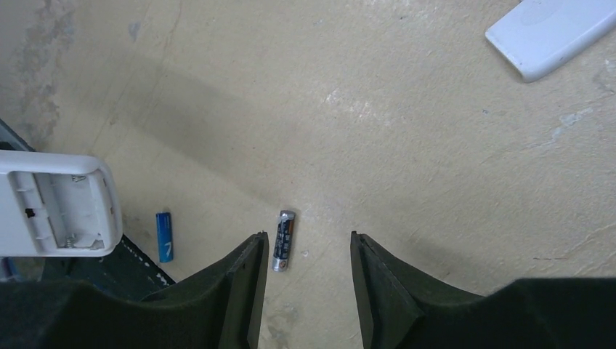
Q: How much farther forward along the tool axis is the dark battery located at (288, 214) than the fingertips?
A: 46 millimetres
Q: State whether the dark battery located at (288, 214) appears left or right of the gripper.
A: left
Q: I need to line up with the blue battery located at (163, 217). How far sideways?
A: left 126 millimetres
Q: Teleop check — nudging the hand 200 millimetres forward, would it still be short of the blue battery located at (163, 217)?
A: no
